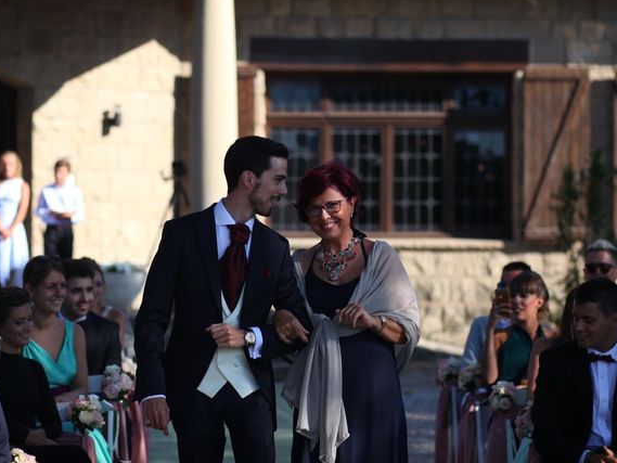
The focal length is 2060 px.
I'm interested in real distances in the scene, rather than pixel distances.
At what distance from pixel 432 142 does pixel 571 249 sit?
6.47ft

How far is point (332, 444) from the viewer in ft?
25.4

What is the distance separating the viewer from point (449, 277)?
2223 cm

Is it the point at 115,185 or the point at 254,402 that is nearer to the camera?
the point at 254,402

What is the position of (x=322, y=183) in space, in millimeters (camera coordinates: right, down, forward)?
(54, -182, 7835)

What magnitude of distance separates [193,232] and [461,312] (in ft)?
49.0

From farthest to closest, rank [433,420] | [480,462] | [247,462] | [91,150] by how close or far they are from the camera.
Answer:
[91,150]
[433,420]
[480,462]
[247,462]

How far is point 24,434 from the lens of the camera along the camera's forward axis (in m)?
9.19

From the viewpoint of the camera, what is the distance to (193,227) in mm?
7476

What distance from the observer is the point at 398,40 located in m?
22.2

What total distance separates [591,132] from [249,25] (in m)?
3.86

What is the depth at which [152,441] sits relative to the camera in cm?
1482

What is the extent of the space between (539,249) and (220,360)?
1517cm

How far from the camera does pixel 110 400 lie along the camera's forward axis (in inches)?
415

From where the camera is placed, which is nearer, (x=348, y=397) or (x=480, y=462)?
(x=348, y=397)

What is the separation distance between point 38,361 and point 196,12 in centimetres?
977

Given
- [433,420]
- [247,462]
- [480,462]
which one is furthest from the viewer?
[433,420]

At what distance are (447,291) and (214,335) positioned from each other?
15040 millimetres

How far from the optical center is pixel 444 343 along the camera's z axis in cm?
2182

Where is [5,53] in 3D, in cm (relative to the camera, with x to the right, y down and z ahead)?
(-308, -181, 2096)

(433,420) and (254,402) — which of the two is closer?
(254,402)

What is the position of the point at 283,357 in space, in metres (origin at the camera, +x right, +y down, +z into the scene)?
(-0.10, 0.48, 7.86)

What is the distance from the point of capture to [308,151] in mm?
22557
